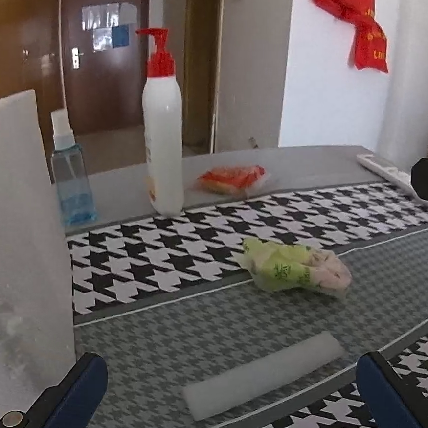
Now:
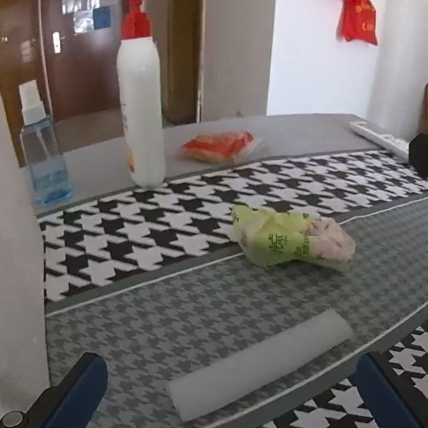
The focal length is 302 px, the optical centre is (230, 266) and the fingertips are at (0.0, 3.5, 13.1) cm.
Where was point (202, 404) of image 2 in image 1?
[212, 407]
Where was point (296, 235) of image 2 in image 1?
[298, 266]
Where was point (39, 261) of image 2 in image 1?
[68, 277]
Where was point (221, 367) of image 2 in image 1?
[229, 377]
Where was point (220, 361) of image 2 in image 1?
[228, 372]
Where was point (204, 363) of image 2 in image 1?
[215, 372]
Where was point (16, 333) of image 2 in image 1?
[54, 340]
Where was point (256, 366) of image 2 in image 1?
[258, 377]
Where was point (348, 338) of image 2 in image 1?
[340, 356]
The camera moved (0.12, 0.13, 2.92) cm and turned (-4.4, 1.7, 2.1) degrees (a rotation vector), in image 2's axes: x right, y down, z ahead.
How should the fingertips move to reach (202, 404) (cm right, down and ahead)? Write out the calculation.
In image 1: (212, 407)
Lens distortion: too large to triangulate
Estimated depth ≈ 13.7 cm
Right of the camera ≈ -1.4 cm
Down from the camera ≈ 6.8 cm
Offset = (right, down, depth) − fingertips = (-1.4, 6.8, 13.7) − (0.0, 3.5, 13.1) = (-1.4, 3.3, 0.6) cm
Between the fingers? no
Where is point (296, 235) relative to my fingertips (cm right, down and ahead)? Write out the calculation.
In image 1: (298, 266)
Lens distortion: small
Corrected for the turn = (298, 266) rotated by (4.4, -1.7, -2.1) degrees = (288, 241)
Parallax in x = 288 − 296 = -8 px, too small to triangulate
Estimated depth ≈ 19.1 cm
Right of the camera = (x − centre x) × depth ÷ focal length = (296 − 230) × 19.1 ÷ 302 = 4.2 cm
Down from the camera = (y − centre y) × depth ÷ focal length = (235 − 266) × 19.1 ÷ 302 = -2.0 cm
Offset = (right, down, depth) − fingertips = (4.2, -2.0, 19.1) − (0.0, 3.5, 13.1) = (4.2, -5.5, 6.0) cm
Between the fingers? no
